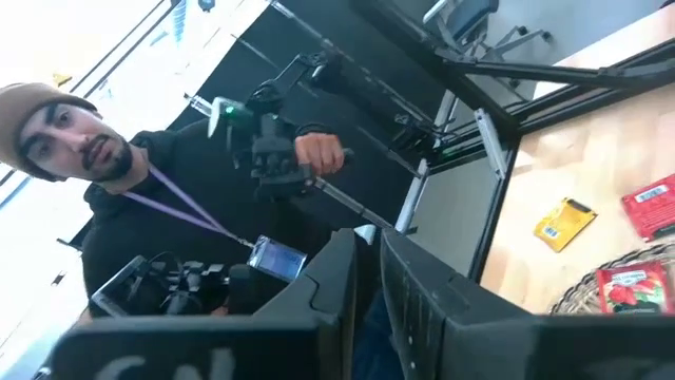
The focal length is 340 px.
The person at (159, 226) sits 65.8 cm from the camera.
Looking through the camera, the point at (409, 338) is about 8.1 cm away.
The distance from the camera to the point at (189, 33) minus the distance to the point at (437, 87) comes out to -83.5 cm.
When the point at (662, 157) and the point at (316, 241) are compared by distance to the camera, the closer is the point at (662, 157).
